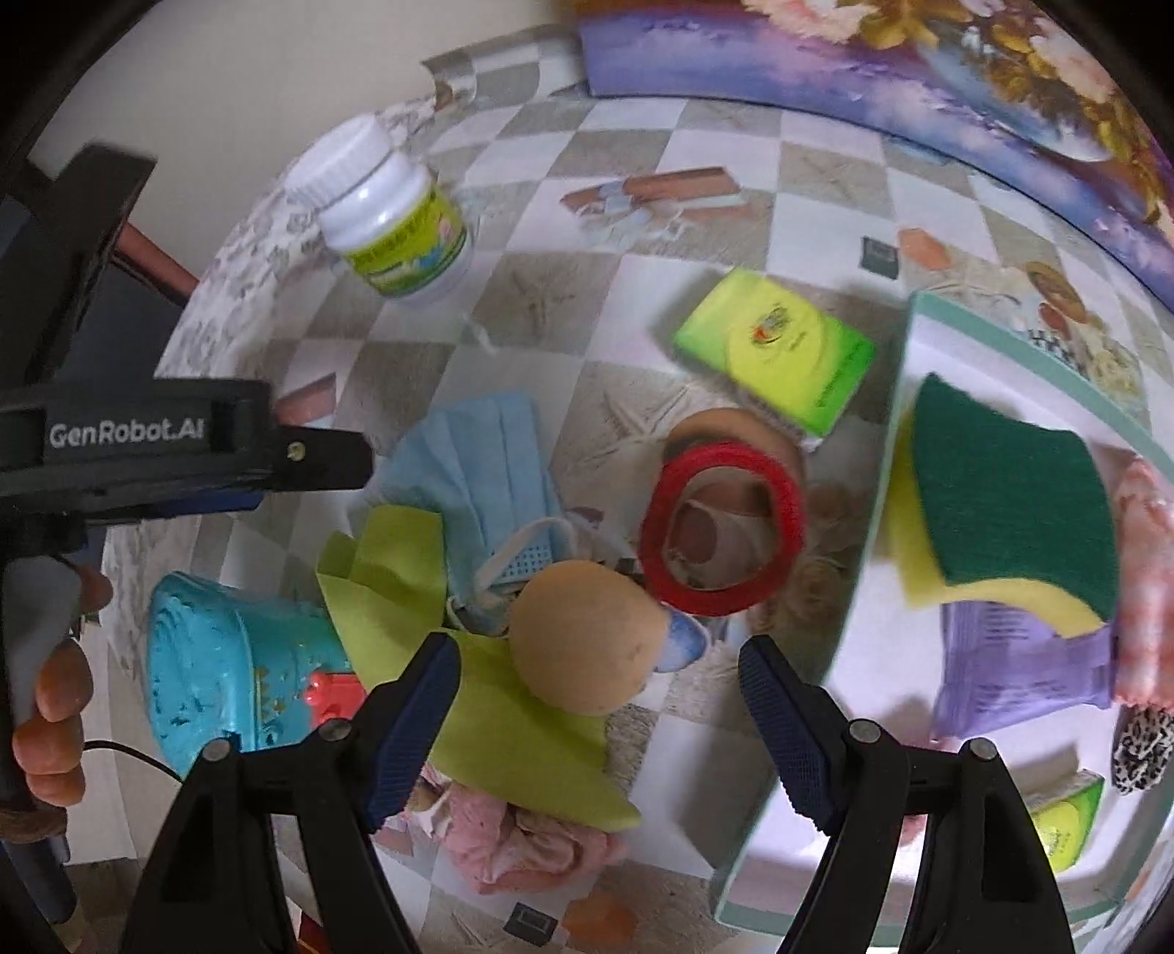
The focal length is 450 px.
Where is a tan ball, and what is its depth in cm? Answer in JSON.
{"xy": [582, 635], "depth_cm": 13.4}
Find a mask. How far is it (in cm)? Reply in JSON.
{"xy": [483, 470], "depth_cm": 15.9}
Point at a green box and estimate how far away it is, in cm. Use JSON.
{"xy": [777, 344], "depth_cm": 13.7}
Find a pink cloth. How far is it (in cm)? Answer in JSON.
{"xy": [513, 837], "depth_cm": 12.7}
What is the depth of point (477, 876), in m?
0.12
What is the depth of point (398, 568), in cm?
15.5
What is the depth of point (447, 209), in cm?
17.3
